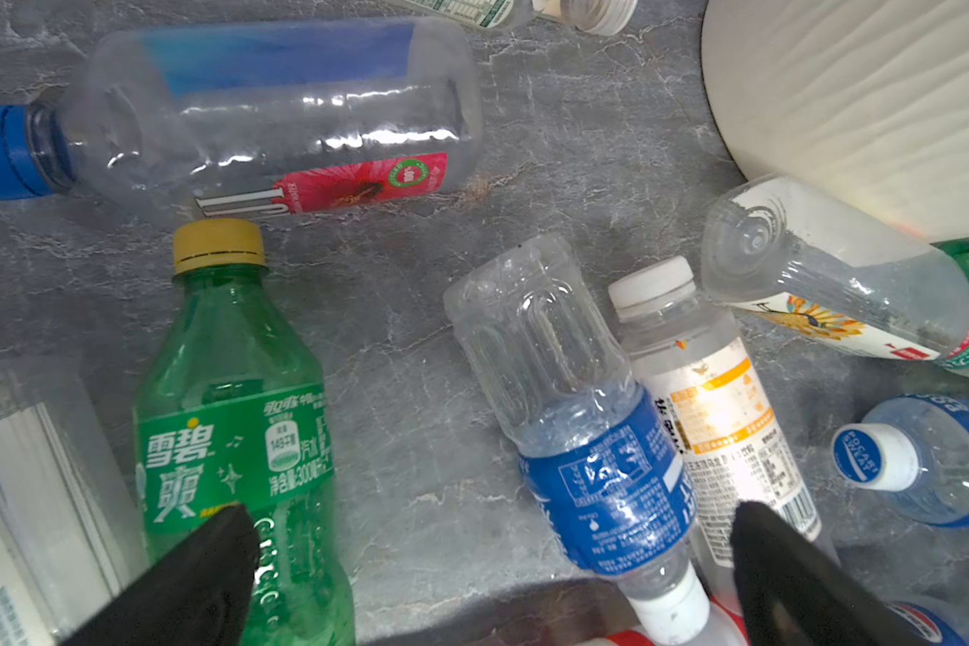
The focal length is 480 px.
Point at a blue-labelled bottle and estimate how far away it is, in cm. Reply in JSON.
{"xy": [605, 474], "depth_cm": 18.2}
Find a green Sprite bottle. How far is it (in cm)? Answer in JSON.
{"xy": [234, 436], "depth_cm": 14.9}
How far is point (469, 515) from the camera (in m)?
0.22
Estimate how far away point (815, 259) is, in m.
0.22
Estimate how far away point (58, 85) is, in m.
0.21
